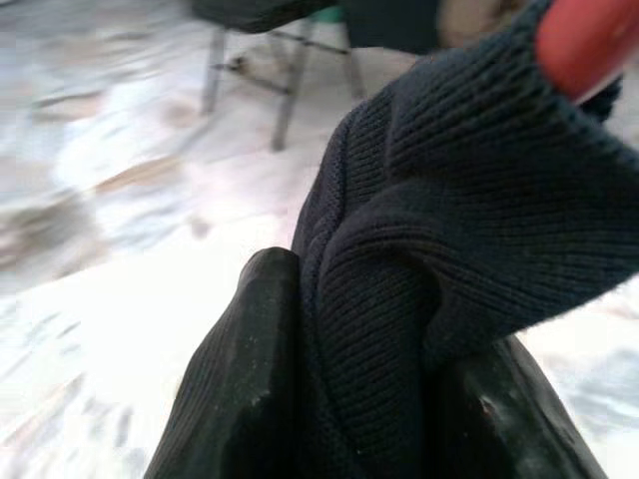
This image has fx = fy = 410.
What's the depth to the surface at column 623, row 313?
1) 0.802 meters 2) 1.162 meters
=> 1) 0.802 meters
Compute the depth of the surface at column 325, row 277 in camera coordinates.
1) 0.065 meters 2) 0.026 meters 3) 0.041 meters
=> 1) 0.065 meters
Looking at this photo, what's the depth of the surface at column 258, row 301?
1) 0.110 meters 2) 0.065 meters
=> 2) 0.065 meters
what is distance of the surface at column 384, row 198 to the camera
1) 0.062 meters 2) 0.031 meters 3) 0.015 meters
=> 1) 0.062 meters
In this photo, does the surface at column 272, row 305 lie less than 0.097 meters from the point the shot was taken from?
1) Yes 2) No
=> 1) Yes
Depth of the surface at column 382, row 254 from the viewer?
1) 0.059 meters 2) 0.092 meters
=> 1) 0.059 meters
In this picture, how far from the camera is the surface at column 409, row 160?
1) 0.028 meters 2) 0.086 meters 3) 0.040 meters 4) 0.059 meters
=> 4) 0.059 meters
